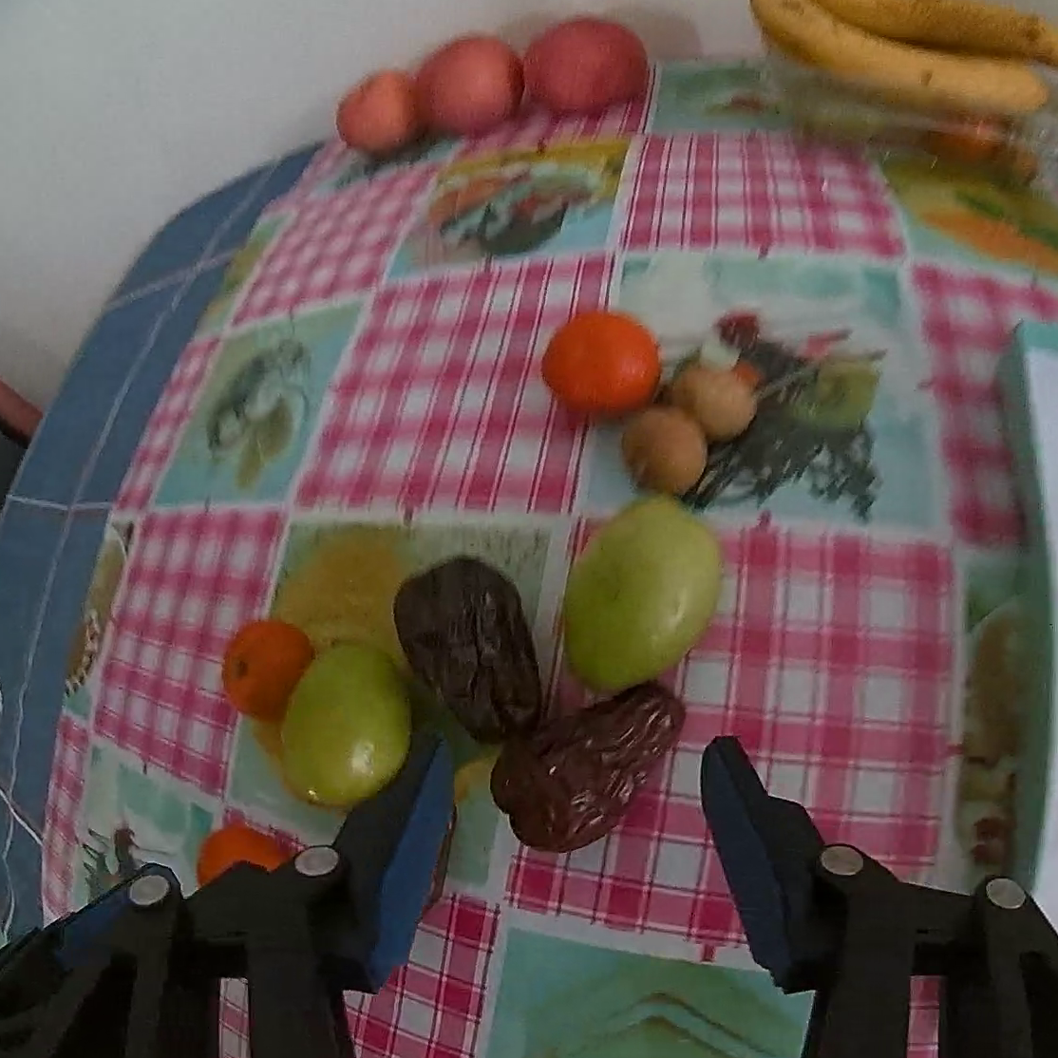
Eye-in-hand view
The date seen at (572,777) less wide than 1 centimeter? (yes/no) no
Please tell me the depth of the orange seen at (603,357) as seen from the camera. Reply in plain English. Roughly 17.0 centimeters from the viewpoint.
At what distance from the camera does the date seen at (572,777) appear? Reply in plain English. About 13.9 centimeters.
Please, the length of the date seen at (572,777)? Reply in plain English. It measures roughly 5.0 centimeters.
